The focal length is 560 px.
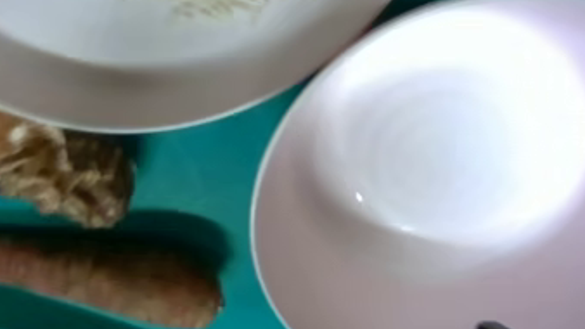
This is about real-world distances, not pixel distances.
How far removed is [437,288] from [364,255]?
26mm

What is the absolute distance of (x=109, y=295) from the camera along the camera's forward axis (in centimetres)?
19.0

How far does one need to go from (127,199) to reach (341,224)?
0.07m

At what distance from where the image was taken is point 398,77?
177 mm

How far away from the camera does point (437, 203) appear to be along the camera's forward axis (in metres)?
0.20

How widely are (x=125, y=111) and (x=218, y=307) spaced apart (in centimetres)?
7.7

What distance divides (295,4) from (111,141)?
0.235 ft

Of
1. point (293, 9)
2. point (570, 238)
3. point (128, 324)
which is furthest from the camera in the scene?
point (128, 324)

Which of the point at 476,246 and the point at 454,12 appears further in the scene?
the point at 476,246

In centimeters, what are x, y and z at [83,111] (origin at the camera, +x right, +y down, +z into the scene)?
(-6.3, -1.6, 16.4)

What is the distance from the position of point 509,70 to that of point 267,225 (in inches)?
3.47

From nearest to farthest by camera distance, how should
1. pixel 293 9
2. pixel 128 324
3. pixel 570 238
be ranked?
1. pixel 293 9
2. pixel 570 238
3. pixel 128 324

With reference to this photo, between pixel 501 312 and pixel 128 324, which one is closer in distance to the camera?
pixel 501 312

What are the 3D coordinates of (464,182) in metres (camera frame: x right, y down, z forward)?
(0.056, 0.006, 0.193)

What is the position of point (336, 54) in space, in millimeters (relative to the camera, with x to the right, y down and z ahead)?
(11, -30, 153)

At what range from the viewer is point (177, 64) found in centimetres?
16.7

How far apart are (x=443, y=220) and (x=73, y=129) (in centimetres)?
12.5

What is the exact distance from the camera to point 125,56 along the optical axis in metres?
0.17

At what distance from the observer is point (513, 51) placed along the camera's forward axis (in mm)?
174

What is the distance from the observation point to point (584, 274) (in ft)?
0.59

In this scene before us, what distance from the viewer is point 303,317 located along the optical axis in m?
0.17

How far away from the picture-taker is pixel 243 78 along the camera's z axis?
0.16 m
